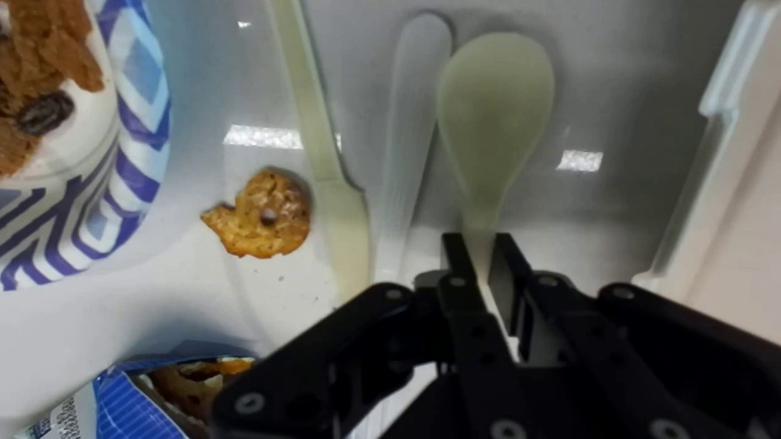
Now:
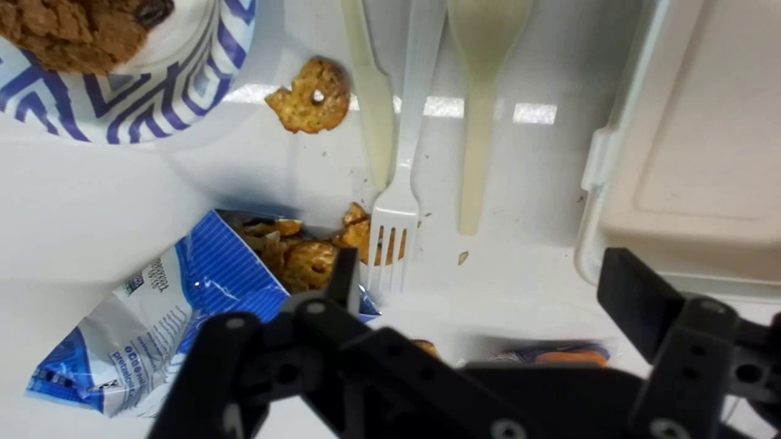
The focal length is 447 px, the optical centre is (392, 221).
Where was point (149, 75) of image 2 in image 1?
[43, 191]
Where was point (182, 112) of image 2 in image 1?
[71, 256]
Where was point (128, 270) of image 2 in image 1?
[38, 406]
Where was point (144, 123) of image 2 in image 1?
[21, 269]
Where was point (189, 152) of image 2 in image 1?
[110, 275]
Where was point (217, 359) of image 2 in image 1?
on the gripper
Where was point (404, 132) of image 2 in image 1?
[383, 254]
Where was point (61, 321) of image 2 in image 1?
out of view
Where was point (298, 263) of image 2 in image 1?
hidden
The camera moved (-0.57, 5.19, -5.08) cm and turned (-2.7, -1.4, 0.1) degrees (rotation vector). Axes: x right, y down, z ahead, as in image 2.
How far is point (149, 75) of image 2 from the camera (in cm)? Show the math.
Same point in image 1: (43, 191)
Lens distortion: small
Without the rotation = (43, 191) rotated by (2.7, 1.4, -0.1) degrees = (59, 171)
Disparity in y = 171 − 75 = 96 px
Pixels from centre = 171 − 221 = -50 px
Depth = (focal length × move down − pixels from centre × move ahead) / disparity = (447 × 5.19 − (-50) × (-5.08)) / 96 = (2319.93 − 254) / 96 = 2065.93 / 96 = 21.5 cm
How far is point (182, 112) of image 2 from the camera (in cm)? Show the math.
Same point in image 1: (71, 256)
Lens distortion: small
Without the rotation = (71, 256) rotated by (2.7, 1.4, -0.1) degrees = (88, 235)
Disparity in y = 235 − 112 = 123 px
Pixels from centre = 235 − 221 = 14 px
Depth = (focal length × move down − pixels from centre × move ahead) / disparity = (447 × 5.19 − 14 × (-5.08)) / 123 = (2319.93 − (-71.12)) / 123 = 2391.05 / 123 = 19.4 cm
